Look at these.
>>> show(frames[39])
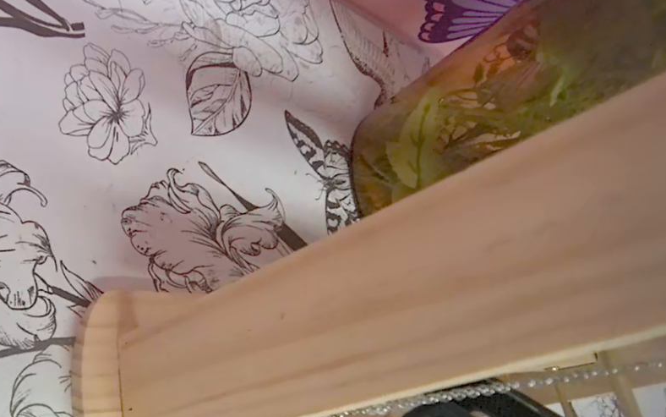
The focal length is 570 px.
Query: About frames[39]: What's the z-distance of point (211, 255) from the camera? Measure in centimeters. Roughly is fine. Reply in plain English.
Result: The camera's distance to point (211, 255) comes out to 29 centimetres.
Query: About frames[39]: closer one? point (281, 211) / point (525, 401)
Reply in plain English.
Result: Of point (281, 211) and point (525, 401), the camera is closer to point (525, 401).
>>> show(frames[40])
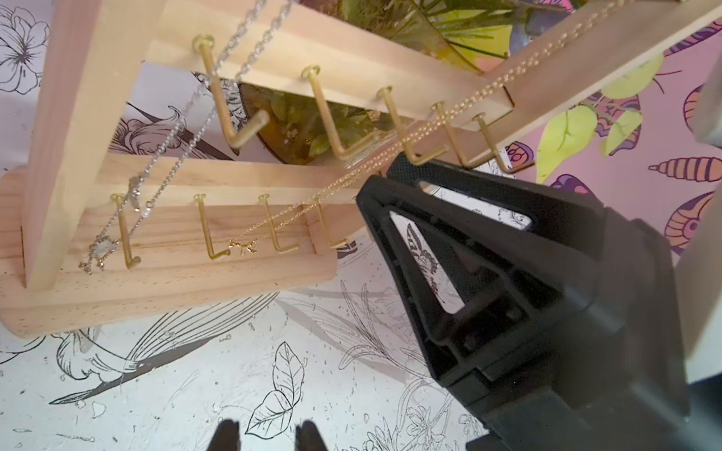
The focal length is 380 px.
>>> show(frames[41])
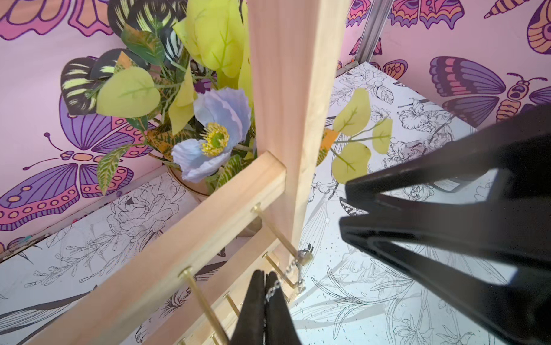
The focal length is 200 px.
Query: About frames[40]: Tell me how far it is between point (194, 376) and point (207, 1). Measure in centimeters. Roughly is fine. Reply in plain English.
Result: A straight line from point (194, 376) to point (207, 1) would be 21 centimetres long.
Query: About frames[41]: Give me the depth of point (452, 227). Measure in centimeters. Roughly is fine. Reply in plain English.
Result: Looking through the camera, point (452, 227) is about 7 centimetres away.
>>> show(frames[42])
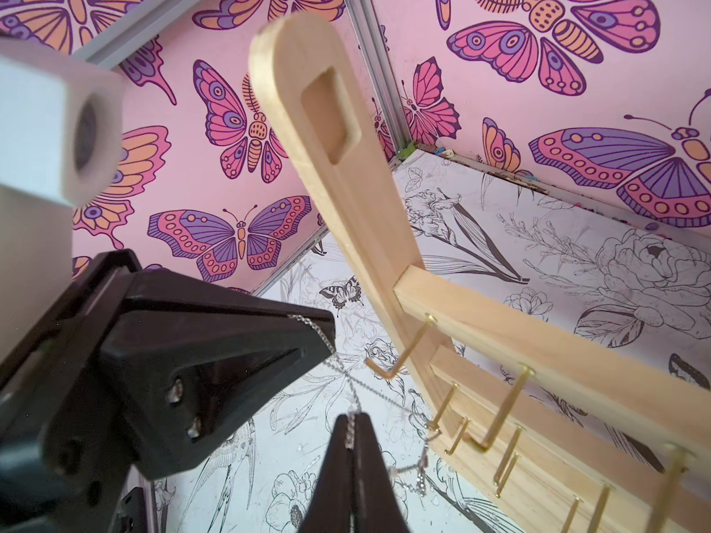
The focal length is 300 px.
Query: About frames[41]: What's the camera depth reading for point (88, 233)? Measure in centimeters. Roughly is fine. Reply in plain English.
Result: In camera coordinates, point (88, 233) has a depth of 34 centimetres.
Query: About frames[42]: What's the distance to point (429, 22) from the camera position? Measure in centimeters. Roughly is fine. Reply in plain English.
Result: Measured from the camera, point (429, 22) is 45 centimetres away.
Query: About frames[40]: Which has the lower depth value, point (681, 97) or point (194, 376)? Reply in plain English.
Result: For point (681, 97) versus point (194, 376), closer to the camera is point (194, 376).
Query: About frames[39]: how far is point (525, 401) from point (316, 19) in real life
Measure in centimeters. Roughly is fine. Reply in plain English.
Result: The real-world distance between point (316, 19) and point (525, 401) is approximately 31 centimetres.
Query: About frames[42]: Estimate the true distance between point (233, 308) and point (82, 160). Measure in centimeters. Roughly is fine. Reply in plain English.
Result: The vector from point (233, 308) to point (82, 160) has a length of 6 centimetres.
